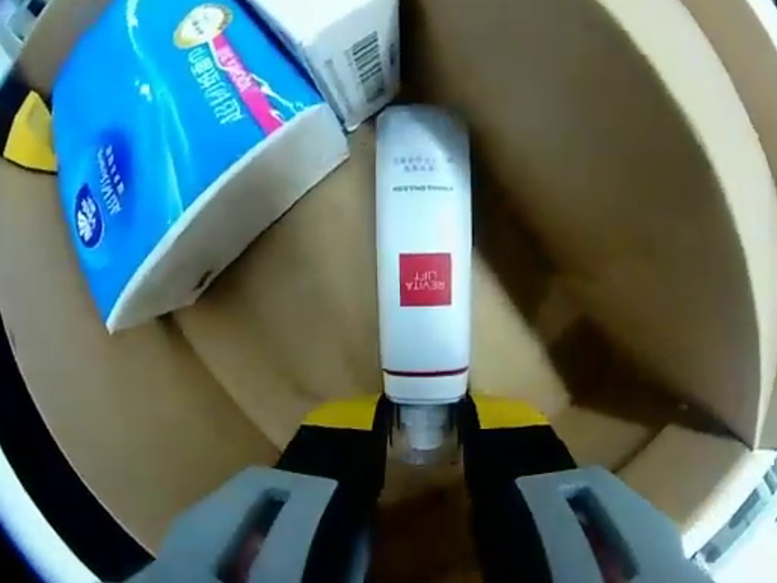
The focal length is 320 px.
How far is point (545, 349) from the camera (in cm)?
11.9
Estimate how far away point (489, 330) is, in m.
0.119
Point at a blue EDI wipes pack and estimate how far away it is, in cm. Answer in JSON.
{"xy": [192, 130], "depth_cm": 5.7}
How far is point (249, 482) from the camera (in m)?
0.049
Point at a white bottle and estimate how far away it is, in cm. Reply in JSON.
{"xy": [423, 171], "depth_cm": 9.2}
